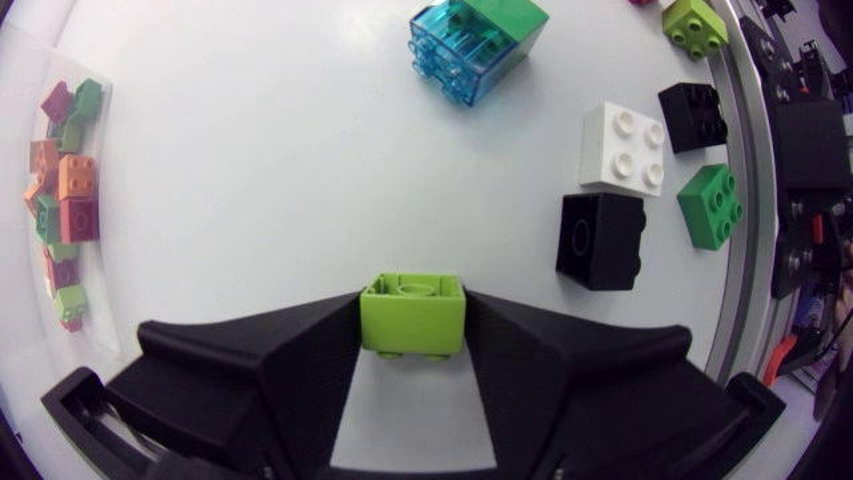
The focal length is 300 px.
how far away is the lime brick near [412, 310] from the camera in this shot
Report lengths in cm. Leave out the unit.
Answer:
8.6
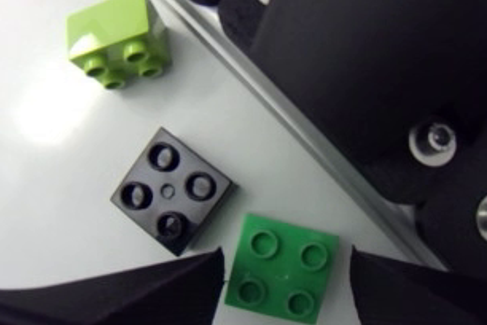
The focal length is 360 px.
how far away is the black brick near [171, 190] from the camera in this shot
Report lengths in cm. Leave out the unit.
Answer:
11.5
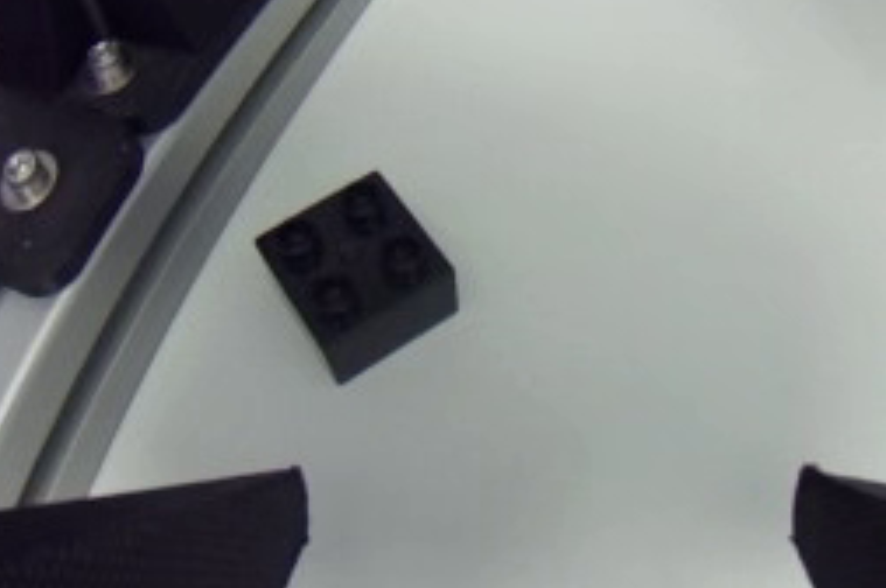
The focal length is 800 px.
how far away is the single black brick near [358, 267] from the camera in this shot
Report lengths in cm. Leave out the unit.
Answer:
16.1
